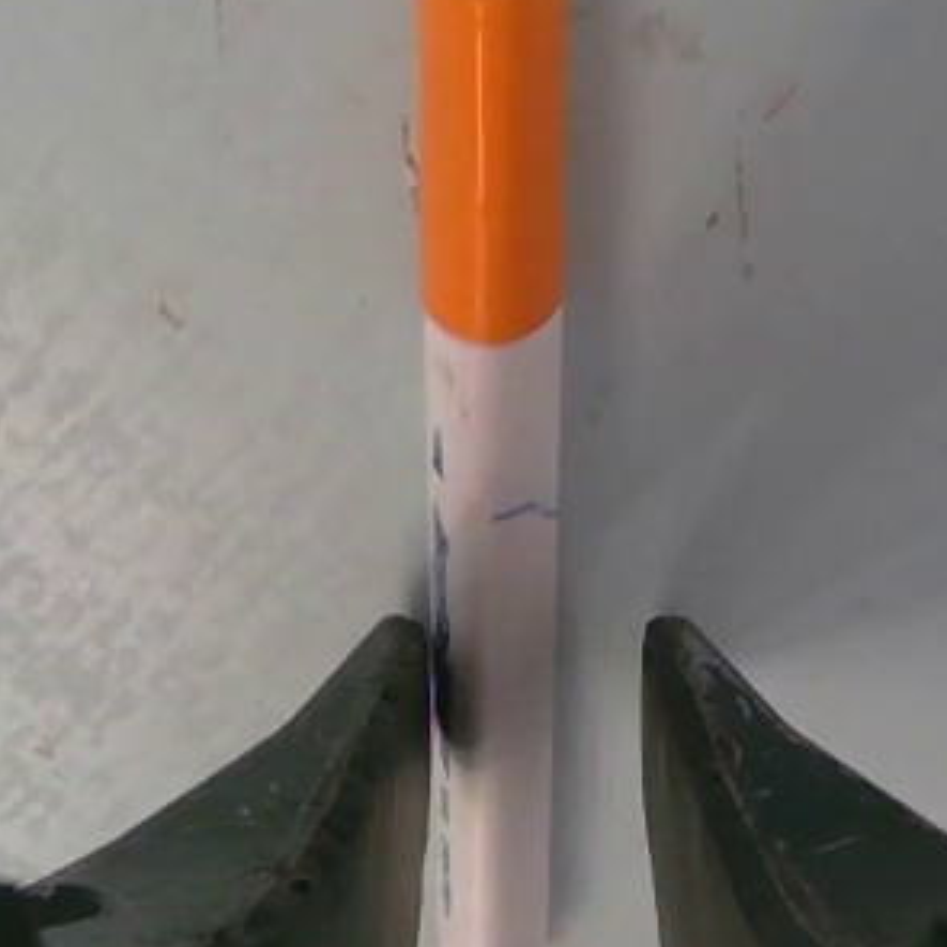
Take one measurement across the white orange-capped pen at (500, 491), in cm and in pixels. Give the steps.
True size ≈ 1.2 cm
Opposite edges: (431, 491), (556, 491)
Size in pixels = 556 - 431 = 125 px
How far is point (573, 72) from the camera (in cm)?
11.8
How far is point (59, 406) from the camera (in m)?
0.14
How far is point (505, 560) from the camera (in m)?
0.14
